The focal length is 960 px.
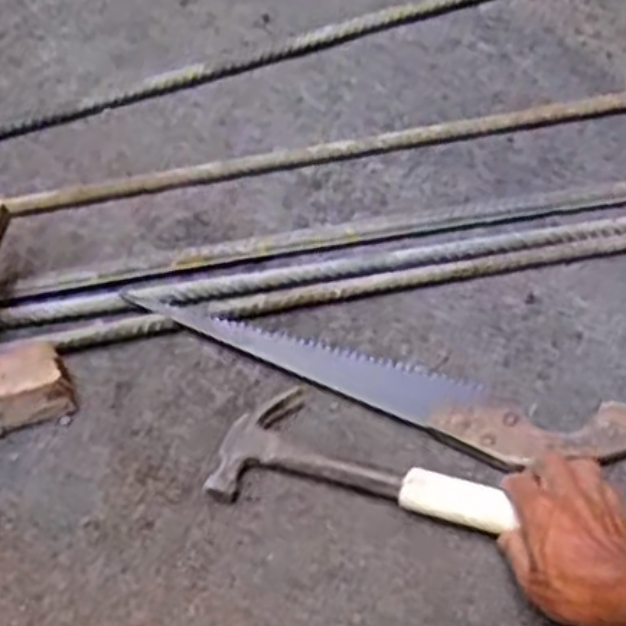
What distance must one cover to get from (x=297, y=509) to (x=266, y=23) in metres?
0.59

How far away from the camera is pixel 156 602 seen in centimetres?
71.8

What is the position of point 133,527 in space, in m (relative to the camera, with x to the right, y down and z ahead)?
(-0.140, 0.168, 0.757)

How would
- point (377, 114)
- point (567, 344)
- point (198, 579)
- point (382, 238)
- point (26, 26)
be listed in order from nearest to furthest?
point (198, 579) → point (567, 344) → point (382, 238) → point (377, 114) → point (26, 26)

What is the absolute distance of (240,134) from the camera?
1.01 meters

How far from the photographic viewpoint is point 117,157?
1.00 meters

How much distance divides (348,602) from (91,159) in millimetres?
533

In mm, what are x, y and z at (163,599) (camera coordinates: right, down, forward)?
(-112, 215, 719)

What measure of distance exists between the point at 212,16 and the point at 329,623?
0.71 metres

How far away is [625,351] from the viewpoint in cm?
80.0

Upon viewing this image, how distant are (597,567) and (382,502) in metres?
0.21

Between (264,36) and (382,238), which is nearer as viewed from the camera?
(382,238)

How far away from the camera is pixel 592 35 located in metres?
1.03

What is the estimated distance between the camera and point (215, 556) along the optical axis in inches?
28.90

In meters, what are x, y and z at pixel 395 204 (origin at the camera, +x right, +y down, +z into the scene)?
(0.079, -0.103, 0.916)

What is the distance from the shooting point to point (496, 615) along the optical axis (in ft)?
2.22

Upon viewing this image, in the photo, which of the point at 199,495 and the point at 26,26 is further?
the point at 26,26

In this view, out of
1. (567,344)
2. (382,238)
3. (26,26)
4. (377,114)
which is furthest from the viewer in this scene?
(26,26)

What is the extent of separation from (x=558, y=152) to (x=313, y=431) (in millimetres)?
382

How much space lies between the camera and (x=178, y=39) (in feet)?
3.61

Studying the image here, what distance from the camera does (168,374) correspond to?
32.91 inches

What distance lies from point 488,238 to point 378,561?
323mm

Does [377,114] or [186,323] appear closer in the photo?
[186,323]
